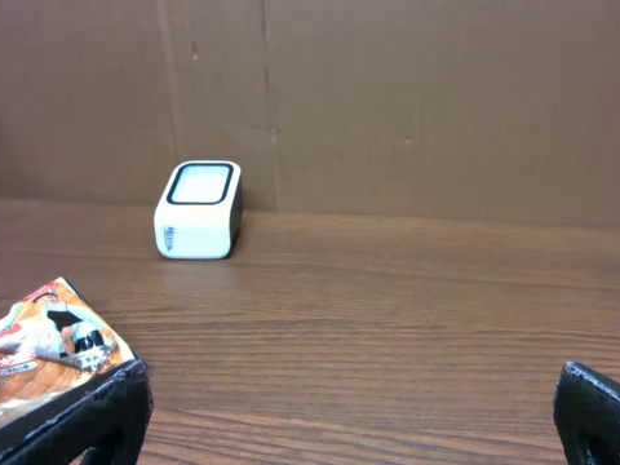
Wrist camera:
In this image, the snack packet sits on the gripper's left.
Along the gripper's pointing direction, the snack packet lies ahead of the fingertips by 163 millimeters.
